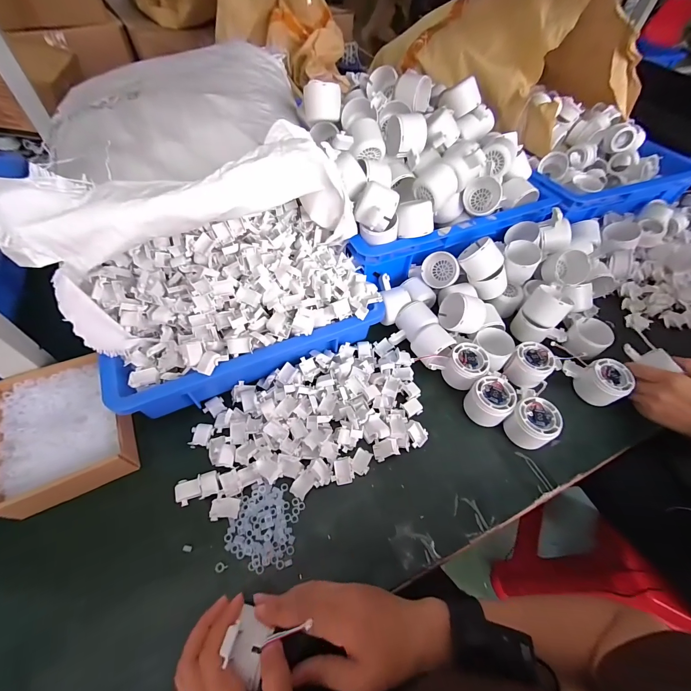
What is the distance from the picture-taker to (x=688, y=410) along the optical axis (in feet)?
1.412

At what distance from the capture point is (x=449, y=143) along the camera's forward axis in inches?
21.34

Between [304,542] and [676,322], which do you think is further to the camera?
[676,322]

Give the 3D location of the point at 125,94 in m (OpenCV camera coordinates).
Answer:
(-0.321, -0.367, 0.479)

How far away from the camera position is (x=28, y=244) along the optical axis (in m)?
0.329

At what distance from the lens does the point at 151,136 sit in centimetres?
43.2

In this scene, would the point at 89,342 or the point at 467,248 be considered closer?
the point at 89,342

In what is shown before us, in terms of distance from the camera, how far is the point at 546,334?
0.546 metres

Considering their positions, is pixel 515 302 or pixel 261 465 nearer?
pixel 261 465

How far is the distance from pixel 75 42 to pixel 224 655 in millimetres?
1671

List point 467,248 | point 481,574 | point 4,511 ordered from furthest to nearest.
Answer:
point 481,574 > point 467,248 > point 4,511

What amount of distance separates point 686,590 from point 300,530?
0.686 metres

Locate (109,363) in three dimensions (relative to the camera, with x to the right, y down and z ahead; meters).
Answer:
(-0.292, 0.022, 0.406)

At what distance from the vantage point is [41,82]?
0.767 meters

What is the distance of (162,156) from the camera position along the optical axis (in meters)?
0.418

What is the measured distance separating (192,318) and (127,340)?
8.9 cm

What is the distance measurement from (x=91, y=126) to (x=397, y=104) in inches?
18.25

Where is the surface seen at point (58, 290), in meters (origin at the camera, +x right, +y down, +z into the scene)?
(-0.305, -0.059, 0.348)

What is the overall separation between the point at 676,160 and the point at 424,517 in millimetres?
976

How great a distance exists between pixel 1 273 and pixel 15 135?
625mm

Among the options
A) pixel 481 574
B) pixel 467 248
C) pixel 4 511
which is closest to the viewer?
pixel 4 511

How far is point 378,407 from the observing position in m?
0.460

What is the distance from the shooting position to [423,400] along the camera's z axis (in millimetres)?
486
